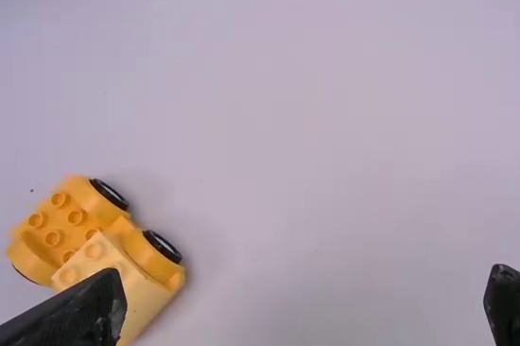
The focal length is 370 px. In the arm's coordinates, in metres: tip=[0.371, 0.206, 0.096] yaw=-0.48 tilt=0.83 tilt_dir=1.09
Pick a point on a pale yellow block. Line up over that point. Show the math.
Pale yellow block: at (99, 253)
Where the gripper would land: (306, 294)
Offset right in the image: about -0.105 m
Offset up in the image: about 0.018 m
Image right, in the arm's axes = (cos(yaw), sin(yaw)) = (cos(-0.48), sin(-0.48)) = (0.887, -0.462)
Image up, in the arm's axes = (-sin(yaw), cos(yaw)) = (0.462, 0.887)
Move = offset right * image right + offset up * image up = -0.105 * (0.887, -0.462) + 0.018 * (0.462, 0.887) = (-0.085, 0.064) m
New position = tip + move = (0.371, 0.206) + (-0.085, 0.064) = (0.286, 0.270) m
Distance to move = sqrt((-0.085)^2 + 0.064^2) = 0.106 m
Lined up to begin with (within 0.02 m)? 0.106 >= 0.02, so no
